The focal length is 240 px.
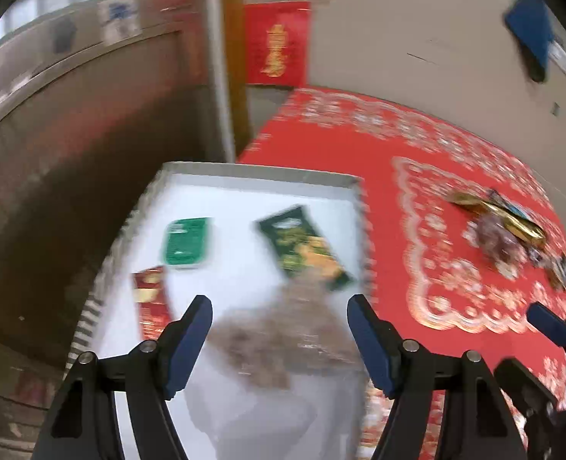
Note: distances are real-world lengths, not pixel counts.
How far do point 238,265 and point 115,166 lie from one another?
0.300m

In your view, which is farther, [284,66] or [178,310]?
[284,66]

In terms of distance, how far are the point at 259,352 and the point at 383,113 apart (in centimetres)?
54.3

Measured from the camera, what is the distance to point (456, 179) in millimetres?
327

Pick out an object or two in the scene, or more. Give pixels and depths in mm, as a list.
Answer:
- striped tray [260,173]: 253 mm
- dark green cracker packet [306,249]: 211 mm
- green tub [186,241]: 205 mm
- red chocolate bar [150,302]: 172 mm

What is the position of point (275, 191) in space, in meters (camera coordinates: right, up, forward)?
(-0.008, 0.044, 0.264)

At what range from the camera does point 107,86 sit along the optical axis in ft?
0.780

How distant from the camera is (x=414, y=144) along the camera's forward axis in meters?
0.385

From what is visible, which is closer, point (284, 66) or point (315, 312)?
point (315, 312)

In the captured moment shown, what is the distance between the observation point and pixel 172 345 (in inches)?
2.78

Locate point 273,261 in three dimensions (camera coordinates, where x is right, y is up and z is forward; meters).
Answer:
(-0.009, -0.028, 0.214)

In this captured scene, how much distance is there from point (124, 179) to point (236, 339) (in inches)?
14.31

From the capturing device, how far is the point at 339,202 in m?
0.261

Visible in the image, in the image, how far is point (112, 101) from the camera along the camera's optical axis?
0.260 m

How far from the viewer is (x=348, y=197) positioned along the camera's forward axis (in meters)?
0.258

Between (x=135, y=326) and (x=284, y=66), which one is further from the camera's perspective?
(x=284, y=66)

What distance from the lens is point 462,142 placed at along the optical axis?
1.436ft
